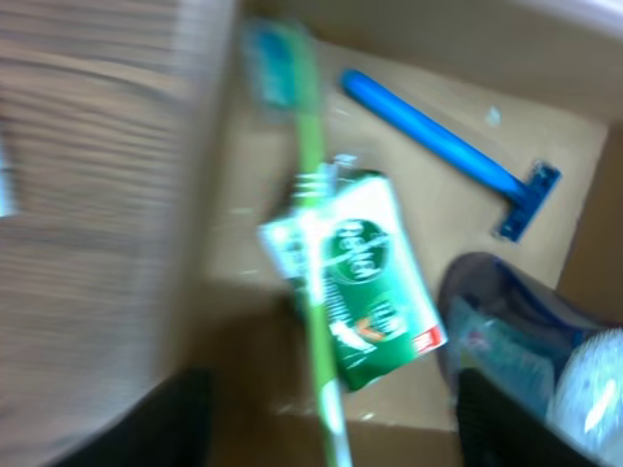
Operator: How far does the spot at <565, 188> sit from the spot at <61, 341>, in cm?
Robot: 25.7
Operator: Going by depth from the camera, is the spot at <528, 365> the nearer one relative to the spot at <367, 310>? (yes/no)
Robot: Yes.
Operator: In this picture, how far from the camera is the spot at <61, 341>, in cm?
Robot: 20.2
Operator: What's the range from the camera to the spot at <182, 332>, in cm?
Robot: 20.6
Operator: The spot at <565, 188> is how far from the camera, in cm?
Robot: 20.8
